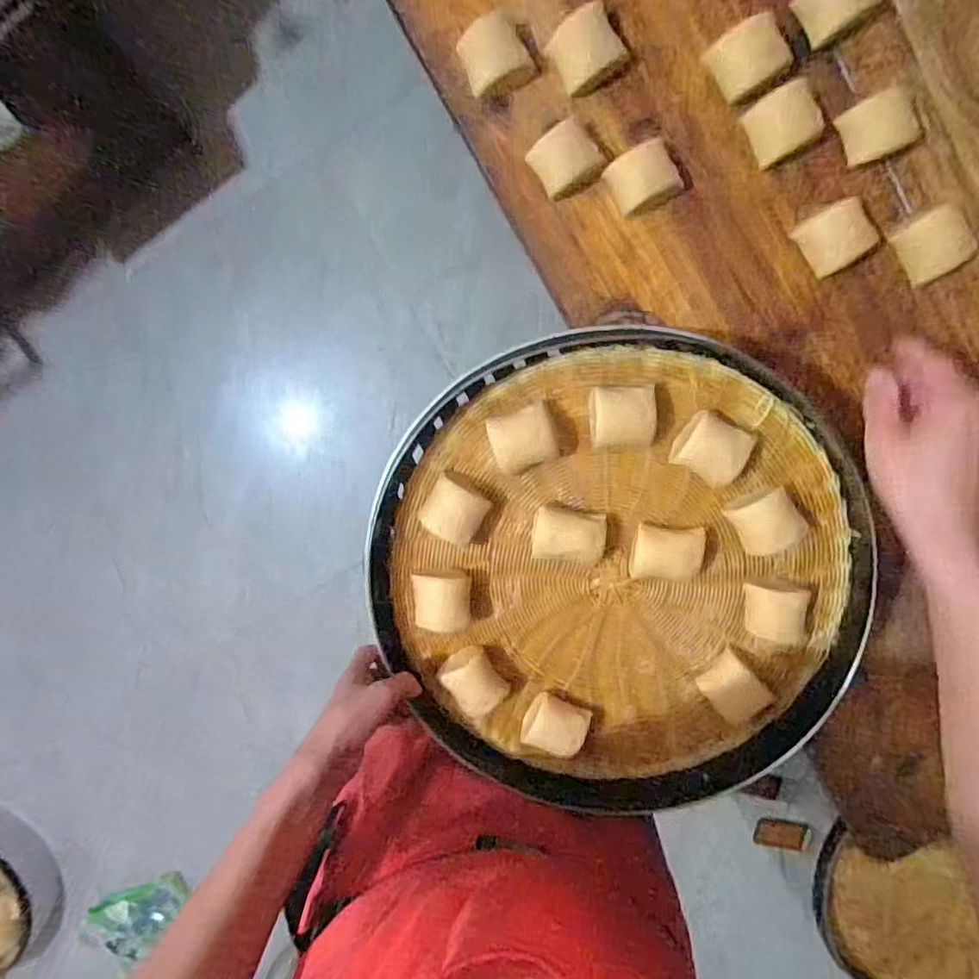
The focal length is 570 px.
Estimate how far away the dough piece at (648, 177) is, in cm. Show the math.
Opposite edges: (611, 199), (676, 164)
Real size ≈ 6.8 cm
Apparent size = √((676 − 611)² + (199 − 164)²) = 74 px
Depth = focal length × real size / apparent size = 570 × 6.8 / 74 = 52.4 cm
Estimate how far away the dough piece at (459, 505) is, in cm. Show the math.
Opposite edges: (469, 484), (439, 539)
Real size ≈ 5.9 cm
Apparent size = √((469 − 439)² + (539 − 484)²) = 63 px
Depth = focal length × real size / apparent size = 570 × 5.9 / 63 = 53.4 cm
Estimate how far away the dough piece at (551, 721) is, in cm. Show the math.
Opposite edges: (524, 715), (586, 740)
Real size ≈ 6.7 cm
Apparent size = √((586 − 524)² + (740 − 715)²) = 67 px
Depth = focal length × real size / apparent size = 570 × 6.7 / 67 = 57.0 cm
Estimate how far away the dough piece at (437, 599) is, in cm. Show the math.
Opposite edges: (441, 574), (441, 634)
Real size ≈ 5.9 cm
Apparent size = 634 − 574 = 60 px
Depth = focal length × real size / apparent size = 570 × 5.9 / 60 = 56.0 cm
